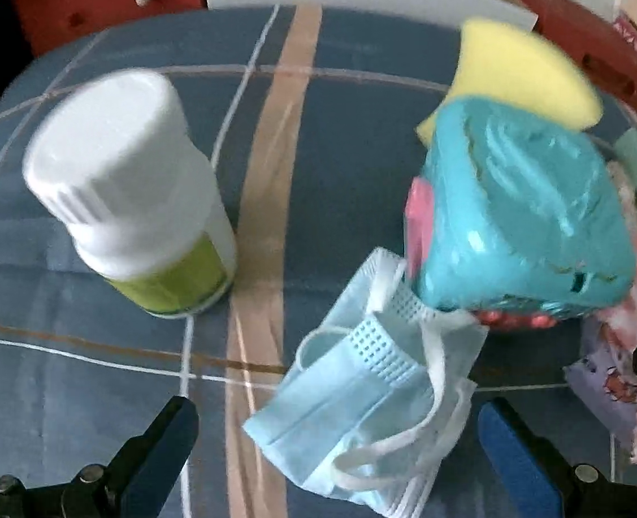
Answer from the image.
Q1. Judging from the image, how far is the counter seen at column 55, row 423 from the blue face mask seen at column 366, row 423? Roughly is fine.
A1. The estimated distance from the blue face mask seen at column 366, row 423 to the counter seen at column 55, row 423 is 15 centimeters.

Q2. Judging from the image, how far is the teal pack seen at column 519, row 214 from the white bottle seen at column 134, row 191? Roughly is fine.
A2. The estimated distance from the white bottle seen at column 134, row 191 to the teal pack seen at column 519, row 214 is 10 centimeters.

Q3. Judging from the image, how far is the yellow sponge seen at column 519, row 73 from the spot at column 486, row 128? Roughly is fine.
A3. The estimated distance from the spot at column 486, row 128 to the yellow sponge seen at column 519, row 73 is 6 centimeters.

